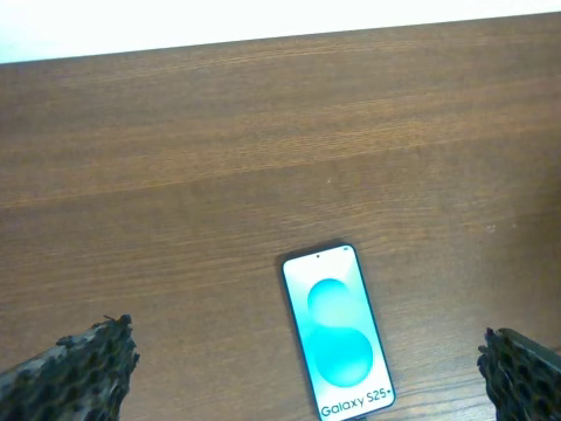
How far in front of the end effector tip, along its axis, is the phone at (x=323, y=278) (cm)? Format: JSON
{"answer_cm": 23.2}
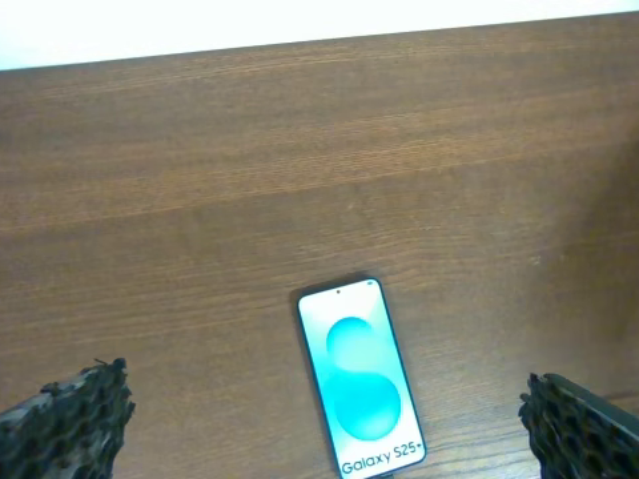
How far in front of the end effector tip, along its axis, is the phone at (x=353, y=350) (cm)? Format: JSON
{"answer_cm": 21.7}
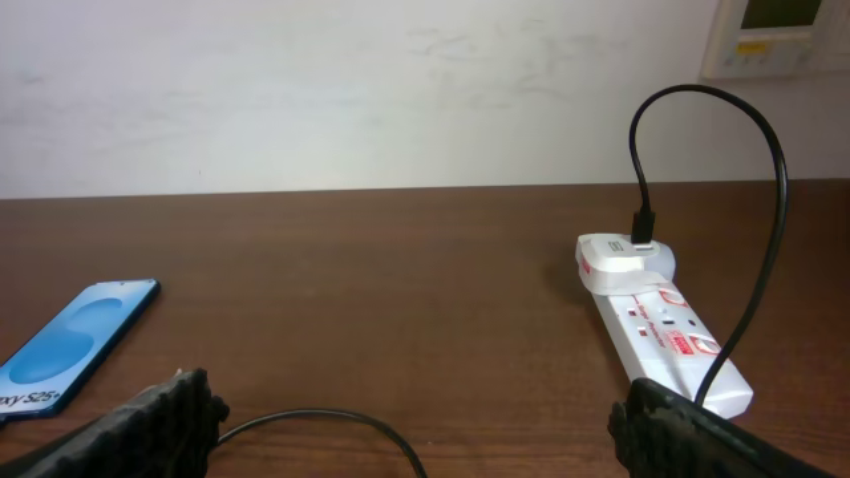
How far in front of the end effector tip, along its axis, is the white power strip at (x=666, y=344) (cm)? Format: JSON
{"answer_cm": 17.3}
